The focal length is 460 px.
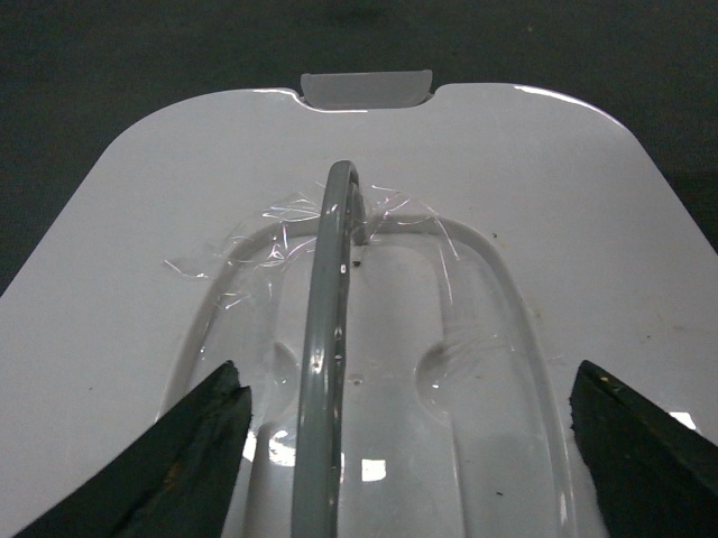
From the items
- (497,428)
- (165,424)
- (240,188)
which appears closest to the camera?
(165,424)

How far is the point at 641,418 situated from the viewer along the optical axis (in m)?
0.077

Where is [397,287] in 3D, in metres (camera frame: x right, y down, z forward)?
(0.008, 0.002, 0.141)

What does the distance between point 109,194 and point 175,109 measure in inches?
2.55

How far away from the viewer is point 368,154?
0.189m

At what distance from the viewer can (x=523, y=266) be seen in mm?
146

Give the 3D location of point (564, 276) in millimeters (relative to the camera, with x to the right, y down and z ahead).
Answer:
(61, -1, 143)

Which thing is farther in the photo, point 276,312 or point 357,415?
point 276,312

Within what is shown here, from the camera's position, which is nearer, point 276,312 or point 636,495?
point 636,495

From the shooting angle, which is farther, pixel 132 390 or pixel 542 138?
pixel 542 138

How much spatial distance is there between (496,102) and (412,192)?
7.7 cm

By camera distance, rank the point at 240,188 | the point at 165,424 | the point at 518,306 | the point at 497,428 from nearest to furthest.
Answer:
the point at 165,424, the point at 497,428, the point at 518,306, the point at 240,188

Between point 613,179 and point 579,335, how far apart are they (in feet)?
0.265

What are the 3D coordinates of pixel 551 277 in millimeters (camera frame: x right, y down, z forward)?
(57, -1, 142)

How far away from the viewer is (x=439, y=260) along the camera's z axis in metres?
0.149

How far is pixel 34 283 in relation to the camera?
0.491 feet

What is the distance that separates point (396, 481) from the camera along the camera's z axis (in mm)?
103

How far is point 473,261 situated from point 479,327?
0.088 feet

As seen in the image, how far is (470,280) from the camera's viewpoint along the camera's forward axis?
144 mm

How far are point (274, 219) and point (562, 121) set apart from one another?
0.442 feet

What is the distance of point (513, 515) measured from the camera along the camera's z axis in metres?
0.098

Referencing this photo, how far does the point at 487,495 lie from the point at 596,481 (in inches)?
0.92

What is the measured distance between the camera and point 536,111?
20.8 centimetres
